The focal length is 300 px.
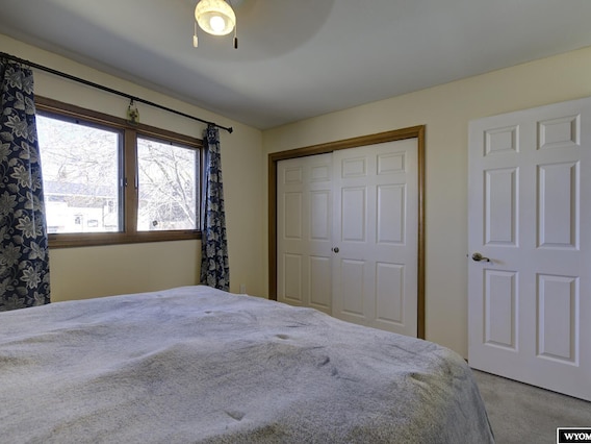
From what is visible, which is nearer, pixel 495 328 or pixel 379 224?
pixel 495 328

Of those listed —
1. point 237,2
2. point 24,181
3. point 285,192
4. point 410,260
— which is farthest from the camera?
point 285,192

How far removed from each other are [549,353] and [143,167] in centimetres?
354

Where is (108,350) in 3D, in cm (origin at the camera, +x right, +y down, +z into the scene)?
(-65, 44, 103)

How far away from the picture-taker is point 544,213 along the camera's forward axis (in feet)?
6.85

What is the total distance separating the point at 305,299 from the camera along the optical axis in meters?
3.57

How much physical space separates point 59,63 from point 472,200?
329 cm

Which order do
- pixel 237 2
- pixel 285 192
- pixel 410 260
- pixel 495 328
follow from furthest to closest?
pixel 285 192
pixel 410 260
pixel 495 328
pixel 237 2

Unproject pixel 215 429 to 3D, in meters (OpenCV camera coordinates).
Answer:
(-0.16, 0.43, 0.61)

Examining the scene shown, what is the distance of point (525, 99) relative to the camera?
2.24 metres

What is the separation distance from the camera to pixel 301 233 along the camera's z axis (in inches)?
142

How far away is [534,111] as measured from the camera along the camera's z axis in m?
2.14

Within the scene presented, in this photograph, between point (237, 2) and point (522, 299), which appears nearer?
point (237, 2)

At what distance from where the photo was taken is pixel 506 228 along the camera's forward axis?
225 centimetres

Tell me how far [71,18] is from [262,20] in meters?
1.14

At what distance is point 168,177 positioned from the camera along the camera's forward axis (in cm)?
293

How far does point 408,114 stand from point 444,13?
1.09 meters

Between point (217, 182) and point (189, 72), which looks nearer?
point (189, 72)

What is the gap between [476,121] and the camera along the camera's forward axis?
7.79 ft

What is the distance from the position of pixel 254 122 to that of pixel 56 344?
3052 millimetres

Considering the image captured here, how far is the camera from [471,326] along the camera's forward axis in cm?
237

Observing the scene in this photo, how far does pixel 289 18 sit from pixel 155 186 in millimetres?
1881

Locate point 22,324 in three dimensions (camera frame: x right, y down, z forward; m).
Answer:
(-1.15, 0.43, 1.26)
